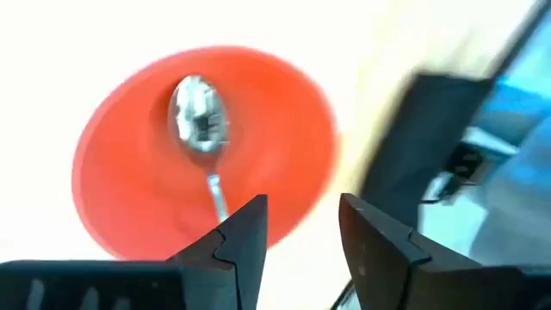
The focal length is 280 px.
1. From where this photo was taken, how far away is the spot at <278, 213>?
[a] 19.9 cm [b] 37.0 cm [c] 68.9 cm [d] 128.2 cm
[a]
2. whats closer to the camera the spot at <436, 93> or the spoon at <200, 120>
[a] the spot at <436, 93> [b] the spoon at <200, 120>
[b]
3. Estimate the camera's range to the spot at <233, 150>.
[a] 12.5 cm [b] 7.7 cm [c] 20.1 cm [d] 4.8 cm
[c]
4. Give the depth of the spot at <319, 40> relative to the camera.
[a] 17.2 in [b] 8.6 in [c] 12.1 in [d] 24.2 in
[b]
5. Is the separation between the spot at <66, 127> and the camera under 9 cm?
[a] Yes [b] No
[b]
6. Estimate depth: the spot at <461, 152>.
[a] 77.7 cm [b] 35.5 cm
[b]
